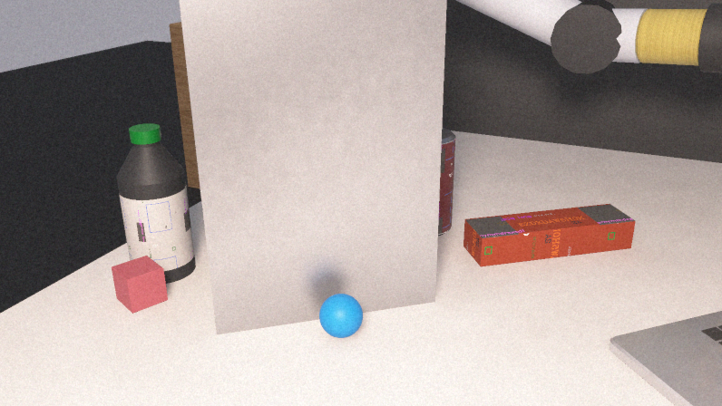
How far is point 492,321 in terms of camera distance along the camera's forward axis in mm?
631

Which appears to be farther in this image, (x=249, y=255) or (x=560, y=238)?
(x=560, y=238)

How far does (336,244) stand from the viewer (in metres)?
0.611

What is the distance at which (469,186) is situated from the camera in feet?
3.125

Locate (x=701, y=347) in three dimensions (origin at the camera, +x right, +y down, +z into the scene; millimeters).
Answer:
(290, 123, 569)

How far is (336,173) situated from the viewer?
23.01 inches

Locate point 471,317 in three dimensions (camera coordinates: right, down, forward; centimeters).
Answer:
(10.5, 11.0, 63.7)

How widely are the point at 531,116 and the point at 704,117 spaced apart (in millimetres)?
282

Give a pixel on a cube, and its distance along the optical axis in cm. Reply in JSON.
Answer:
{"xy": [140, 284], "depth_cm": 64.5}

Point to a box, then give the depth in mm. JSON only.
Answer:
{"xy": [547, 234], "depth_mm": 733}

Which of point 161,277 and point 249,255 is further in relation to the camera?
point 161,277

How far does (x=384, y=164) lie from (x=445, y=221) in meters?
0.226

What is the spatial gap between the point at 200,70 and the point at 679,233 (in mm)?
598

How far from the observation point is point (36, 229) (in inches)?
100.15

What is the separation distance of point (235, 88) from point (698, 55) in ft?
1.788

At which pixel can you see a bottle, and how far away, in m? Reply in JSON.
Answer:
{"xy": [156, 205], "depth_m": 0.668}

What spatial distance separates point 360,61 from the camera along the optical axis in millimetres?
552

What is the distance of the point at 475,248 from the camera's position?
2.419 ft

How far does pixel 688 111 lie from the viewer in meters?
1.112

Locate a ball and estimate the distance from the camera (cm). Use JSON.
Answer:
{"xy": [341, 315], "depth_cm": 58.6}
